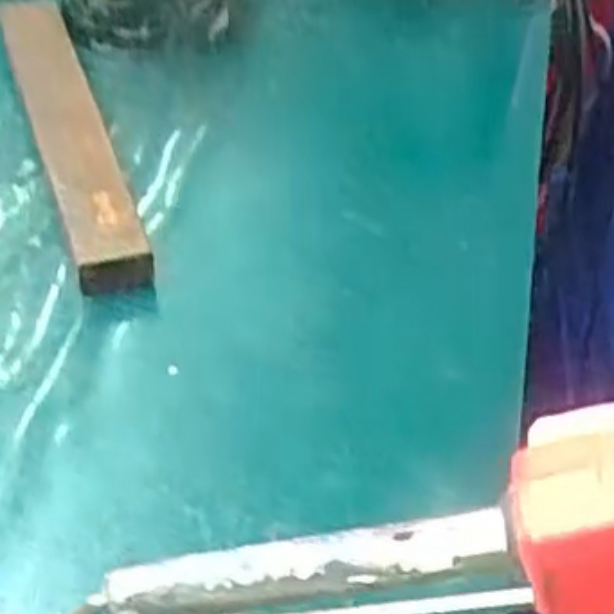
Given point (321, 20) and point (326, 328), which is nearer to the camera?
point (326, 328)

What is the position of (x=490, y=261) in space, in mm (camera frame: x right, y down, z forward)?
(74, -18, 473)

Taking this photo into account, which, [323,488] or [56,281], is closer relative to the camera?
[323,488]

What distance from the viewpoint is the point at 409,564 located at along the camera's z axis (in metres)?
0.225

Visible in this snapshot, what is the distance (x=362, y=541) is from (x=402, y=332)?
224mm

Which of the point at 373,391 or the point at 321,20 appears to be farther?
the point at 321,20

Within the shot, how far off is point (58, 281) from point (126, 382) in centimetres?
5.9

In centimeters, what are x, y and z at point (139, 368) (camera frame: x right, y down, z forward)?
(-6.1, 2.2, 42.3)

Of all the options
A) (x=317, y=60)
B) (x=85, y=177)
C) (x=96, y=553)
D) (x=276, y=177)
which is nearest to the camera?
(x=96, y=553)

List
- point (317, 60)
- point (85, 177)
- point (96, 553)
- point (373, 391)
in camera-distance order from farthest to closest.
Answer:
point (317, 60) > point (85, 177) > point (373, 391) > point (96, 553)

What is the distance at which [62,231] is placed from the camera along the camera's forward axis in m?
0.461

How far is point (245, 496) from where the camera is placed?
38.4 centimetres

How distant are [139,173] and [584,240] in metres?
0.495

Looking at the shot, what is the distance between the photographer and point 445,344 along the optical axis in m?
0.440

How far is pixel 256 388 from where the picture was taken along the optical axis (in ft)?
1.396

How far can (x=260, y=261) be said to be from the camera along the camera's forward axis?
47.9 centimetres

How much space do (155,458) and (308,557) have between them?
0.177 metres

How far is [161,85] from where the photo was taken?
548 millimetres

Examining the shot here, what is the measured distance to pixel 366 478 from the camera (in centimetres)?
38.8

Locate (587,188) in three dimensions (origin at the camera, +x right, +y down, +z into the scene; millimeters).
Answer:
(208, -87, 878)

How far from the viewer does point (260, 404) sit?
42.0 cm

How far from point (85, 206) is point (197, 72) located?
123mm

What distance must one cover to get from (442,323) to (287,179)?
11.2 cm
